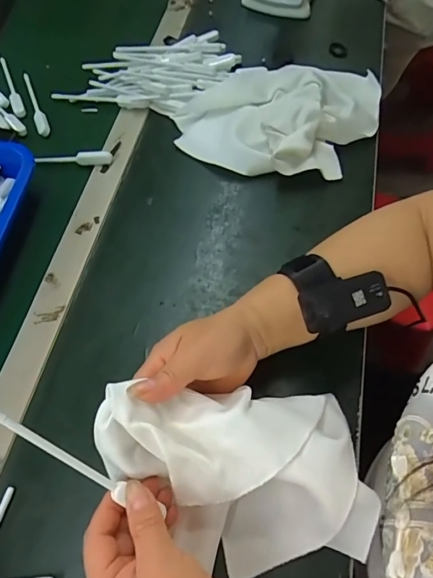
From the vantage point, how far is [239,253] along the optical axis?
454 mm

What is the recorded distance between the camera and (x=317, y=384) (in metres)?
0.361

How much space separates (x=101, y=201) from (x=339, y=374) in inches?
13.05

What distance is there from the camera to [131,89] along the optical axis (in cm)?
57.7

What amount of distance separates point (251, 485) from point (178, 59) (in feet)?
1.800

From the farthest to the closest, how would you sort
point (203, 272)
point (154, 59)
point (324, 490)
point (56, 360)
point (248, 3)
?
point (248, 3) → point (154, 59) → point (203, 272) → point (56, 360) → point (324, 490)

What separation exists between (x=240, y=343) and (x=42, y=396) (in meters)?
0.197

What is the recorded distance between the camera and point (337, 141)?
0.506m

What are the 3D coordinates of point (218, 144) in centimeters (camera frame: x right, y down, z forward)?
(0.3, -17.0, 50.7)

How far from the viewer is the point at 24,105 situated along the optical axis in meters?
0.611

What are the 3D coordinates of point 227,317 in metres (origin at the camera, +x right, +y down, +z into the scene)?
(0.009, 0.023, 0.332)

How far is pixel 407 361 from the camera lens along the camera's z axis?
0.757 m

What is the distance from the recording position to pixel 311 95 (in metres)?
0.514

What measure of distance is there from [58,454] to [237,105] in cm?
47.1

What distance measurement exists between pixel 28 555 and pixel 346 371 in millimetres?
300

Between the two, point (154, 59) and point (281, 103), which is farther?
point (154, 59)

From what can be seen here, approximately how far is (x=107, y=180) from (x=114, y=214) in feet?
0.195

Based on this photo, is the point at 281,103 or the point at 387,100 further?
the point at 387,100

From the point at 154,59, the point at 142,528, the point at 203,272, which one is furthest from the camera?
the point at 154,59

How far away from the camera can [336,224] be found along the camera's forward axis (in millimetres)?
461

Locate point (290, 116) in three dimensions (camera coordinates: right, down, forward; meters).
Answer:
(0.088, -0.203, 0.506)

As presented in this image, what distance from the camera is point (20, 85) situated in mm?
637

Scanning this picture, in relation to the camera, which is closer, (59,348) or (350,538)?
(350,538)
